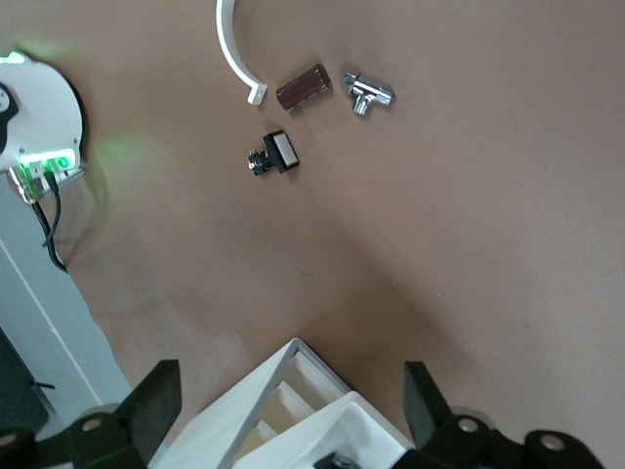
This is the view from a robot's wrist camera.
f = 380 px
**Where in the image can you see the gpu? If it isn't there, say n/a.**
n/a

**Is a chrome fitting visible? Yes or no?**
Yes

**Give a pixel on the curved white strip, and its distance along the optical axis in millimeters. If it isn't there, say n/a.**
(230,54), 461 millimetres

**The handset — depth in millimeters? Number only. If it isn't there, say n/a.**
n/a

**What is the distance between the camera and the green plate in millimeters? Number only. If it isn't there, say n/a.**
n/a

